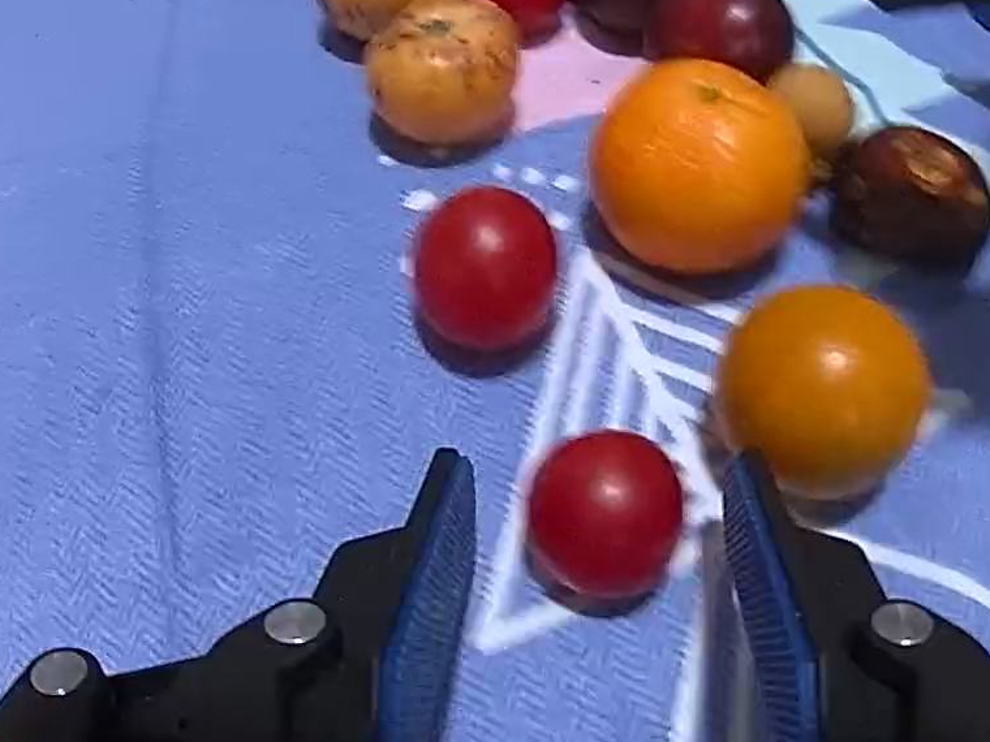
From this photo, how wide is the red cherry tomato at (605, 496)?
Answer: 0.9 in
